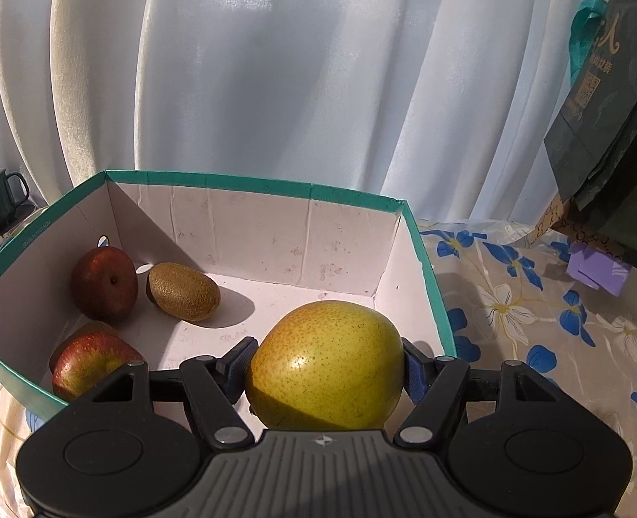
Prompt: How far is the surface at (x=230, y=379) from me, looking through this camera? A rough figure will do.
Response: 4 inches

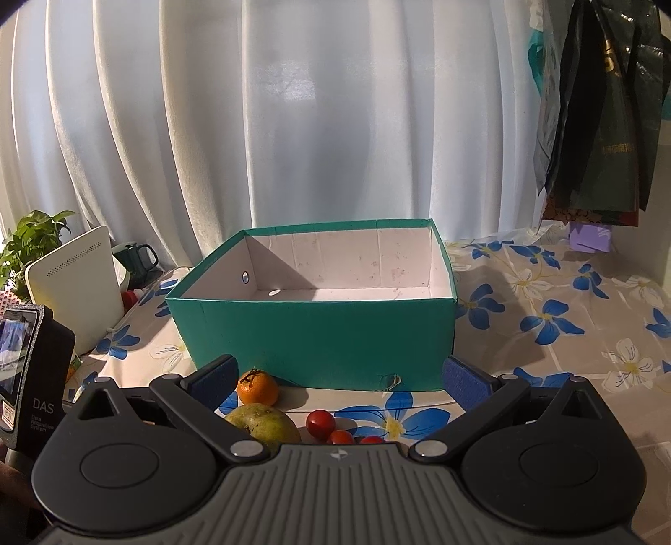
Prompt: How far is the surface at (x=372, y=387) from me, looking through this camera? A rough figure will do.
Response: 12 inches

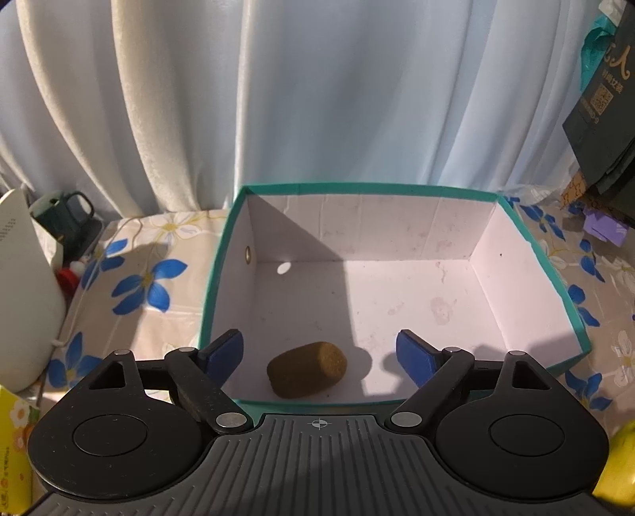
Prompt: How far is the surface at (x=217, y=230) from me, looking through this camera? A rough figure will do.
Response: 15 inches

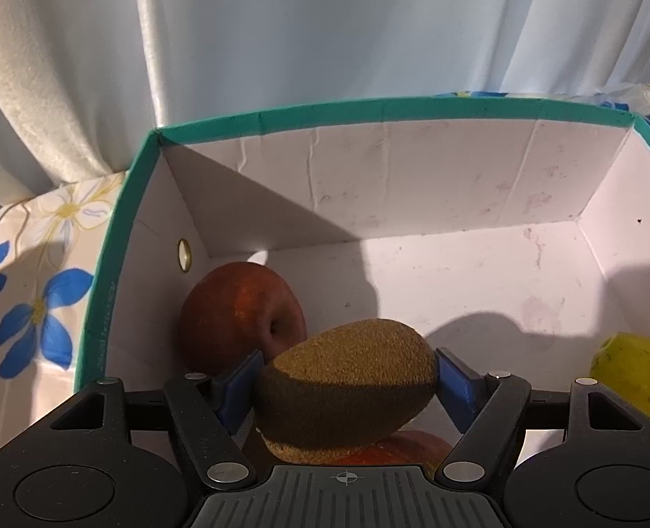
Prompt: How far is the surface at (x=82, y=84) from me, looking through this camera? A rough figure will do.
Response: 9 inches

